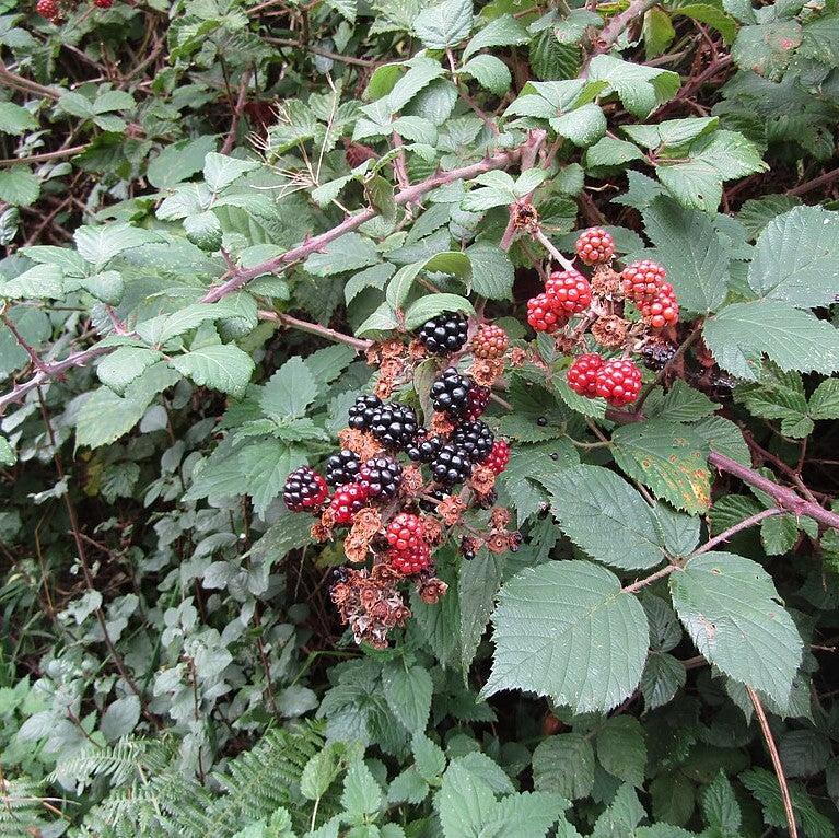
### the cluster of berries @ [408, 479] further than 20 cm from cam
Yes.

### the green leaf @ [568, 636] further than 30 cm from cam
Yes.

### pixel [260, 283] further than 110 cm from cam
No.

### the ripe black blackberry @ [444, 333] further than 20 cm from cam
Yes.

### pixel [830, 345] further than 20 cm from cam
Yes.

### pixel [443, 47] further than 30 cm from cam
Yes.

